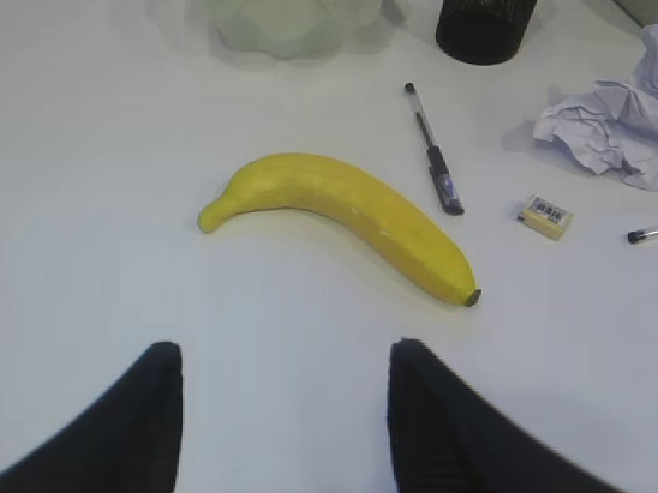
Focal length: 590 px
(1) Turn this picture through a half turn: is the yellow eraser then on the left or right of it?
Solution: left
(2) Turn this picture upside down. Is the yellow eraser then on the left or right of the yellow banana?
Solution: left
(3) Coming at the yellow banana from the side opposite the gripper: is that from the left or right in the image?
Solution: right
